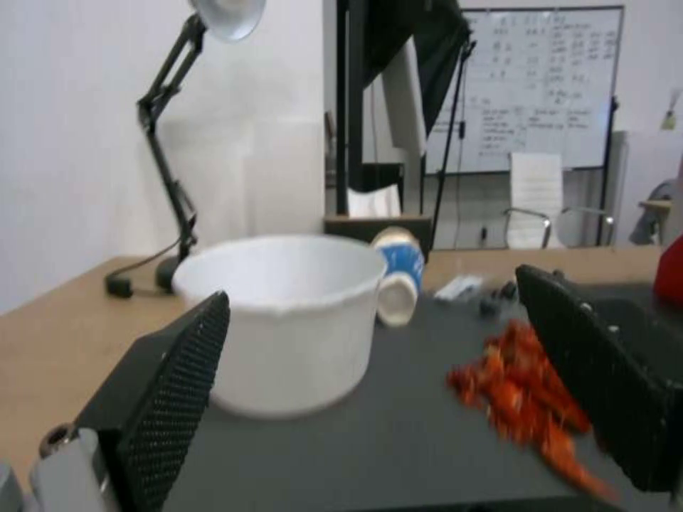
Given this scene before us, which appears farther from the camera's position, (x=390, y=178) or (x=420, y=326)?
(x=390, y=178)

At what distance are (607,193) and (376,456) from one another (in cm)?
326.5

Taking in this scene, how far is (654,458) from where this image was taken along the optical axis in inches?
2.69

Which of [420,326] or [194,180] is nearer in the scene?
[420,326]

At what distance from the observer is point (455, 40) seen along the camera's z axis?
1.349 meters

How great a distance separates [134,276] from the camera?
665mm

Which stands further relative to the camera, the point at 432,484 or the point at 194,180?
the point at 194,180

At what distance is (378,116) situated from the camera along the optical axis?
2655 millimetres

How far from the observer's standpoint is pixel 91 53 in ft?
2.280

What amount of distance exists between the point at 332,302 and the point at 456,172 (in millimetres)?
2487

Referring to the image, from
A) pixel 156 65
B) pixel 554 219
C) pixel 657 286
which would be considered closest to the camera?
pixel 657 286

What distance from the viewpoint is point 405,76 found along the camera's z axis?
1.248m

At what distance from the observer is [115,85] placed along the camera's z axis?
2.327ft

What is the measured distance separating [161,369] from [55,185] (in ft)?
2.868

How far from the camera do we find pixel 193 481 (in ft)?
0.813

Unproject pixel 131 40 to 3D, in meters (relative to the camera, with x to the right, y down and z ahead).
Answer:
(-0.426, -0.335, 0.698)

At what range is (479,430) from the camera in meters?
0.292

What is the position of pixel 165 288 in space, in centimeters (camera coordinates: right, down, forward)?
(-30.1, 3.8, 59.3)

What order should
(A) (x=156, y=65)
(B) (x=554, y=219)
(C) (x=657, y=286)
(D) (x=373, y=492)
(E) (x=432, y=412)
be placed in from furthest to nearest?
(B) (x=554, y=219) → (A) (x=156, y=65) → (C) (x=657, y=286) → (E) (x=432, y=412) → (D) (x=373, y=492)

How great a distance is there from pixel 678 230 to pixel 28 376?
900 mm

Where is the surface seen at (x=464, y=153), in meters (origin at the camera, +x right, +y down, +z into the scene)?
(0.912, -0.581, 2.545)

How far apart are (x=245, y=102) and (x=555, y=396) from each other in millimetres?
682

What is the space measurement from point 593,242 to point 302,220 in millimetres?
2921
